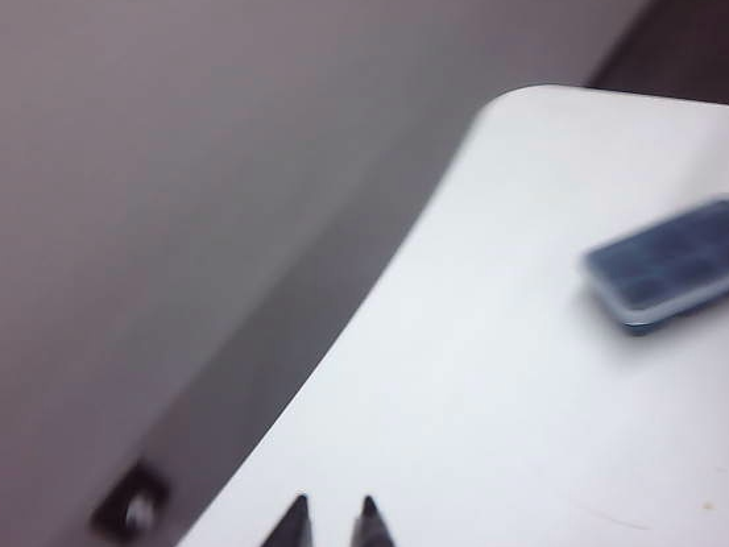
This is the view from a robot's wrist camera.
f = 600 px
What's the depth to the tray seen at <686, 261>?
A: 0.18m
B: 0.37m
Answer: B
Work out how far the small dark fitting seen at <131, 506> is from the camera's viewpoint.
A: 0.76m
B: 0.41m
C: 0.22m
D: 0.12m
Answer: A
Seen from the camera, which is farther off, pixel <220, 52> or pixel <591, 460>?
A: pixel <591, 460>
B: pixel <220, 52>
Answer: B
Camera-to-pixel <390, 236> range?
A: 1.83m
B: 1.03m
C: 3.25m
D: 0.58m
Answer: B
